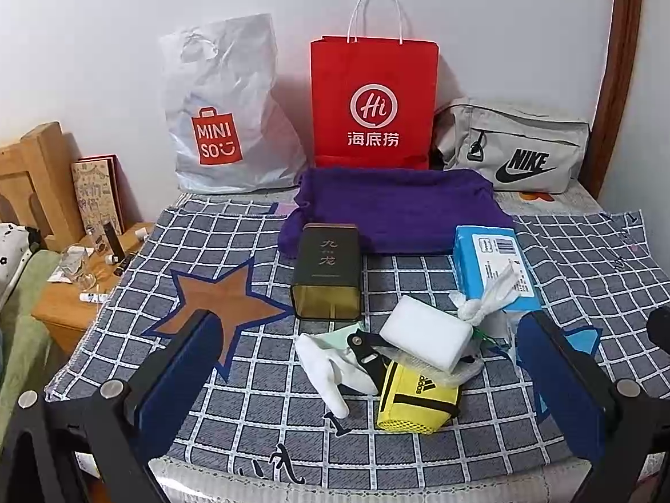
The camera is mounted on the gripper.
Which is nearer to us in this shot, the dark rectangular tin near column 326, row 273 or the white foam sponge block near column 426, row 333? Going with the white foam sponge block.
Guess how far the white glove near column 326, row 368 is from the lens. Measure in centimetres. Looks like 31.3 centimetres.
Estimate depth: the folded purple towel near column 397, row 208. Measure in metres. About 0.623 metres.
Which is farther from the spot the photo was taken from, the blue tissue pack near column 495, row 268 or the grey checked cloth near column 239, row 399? Probably the blue tissue pack.
